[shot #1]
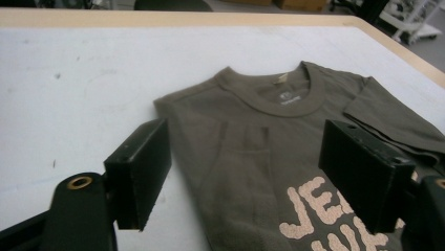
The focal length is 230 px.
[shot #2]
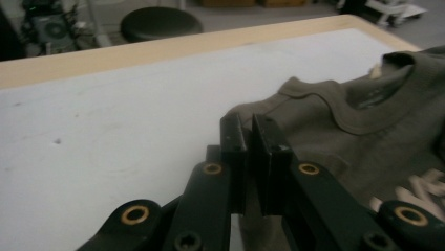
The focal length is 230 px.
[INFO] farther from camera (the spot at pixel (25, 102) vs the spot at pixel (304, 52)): The spot at pixel (304, 52)
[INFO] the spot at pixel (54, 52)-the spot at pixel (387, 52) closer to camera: The spot at pixel (387, 52)
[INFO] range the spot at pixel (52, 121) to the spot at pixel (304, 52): 13.4in
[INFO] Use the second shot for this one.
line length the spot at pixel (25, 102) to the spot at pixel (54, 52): 46.3in
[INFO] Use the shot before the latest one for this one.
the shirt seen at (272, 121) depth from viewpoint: 9.2in
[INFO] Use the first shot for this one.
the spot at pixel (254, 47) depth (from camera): 12.8in
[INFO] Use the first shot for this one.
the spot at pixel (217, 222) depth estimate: 6.1in
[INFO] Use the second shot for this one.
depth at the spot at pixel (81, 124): 8.4in
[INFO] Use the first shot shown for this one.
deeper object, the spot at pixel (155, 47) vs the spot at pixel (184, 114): The spot at pixel (155, 47)
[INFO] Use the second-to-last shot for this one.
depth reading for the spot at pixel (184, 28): 12.8in
